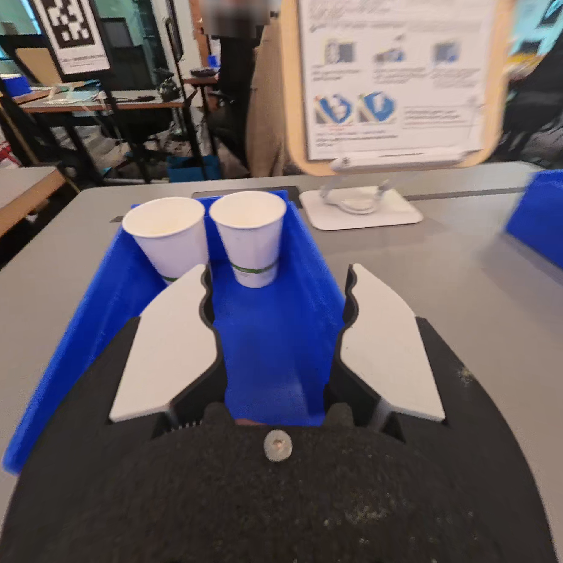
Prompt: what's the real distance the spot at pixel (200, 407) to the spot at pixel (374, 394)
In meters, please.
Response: 0.049m

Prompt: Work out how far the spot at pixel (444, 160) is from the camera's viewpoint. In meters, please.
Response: 0.353m

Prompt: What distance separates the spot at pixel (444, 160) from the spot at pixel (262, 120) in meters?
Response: 1.405m

